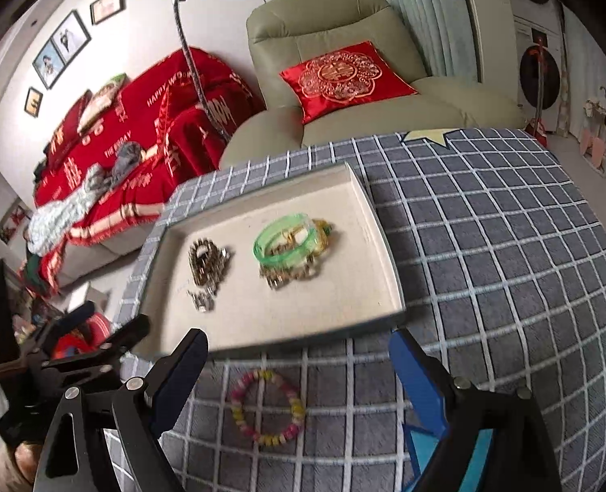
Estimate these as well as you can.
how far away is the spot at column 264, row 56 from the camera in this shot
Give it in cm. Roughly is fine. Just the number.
90
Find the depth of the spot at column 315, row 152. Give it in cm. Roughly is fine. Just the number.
41
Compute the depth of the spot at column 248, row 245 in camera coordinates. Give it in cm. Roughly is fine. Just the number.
30
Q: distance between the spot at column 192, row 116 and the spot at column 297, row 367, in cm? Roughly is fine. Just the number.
91
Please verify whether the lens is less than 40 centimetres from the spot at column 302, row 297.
Yep.
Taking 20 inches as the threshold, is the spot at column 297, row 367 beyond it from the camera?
Nope.
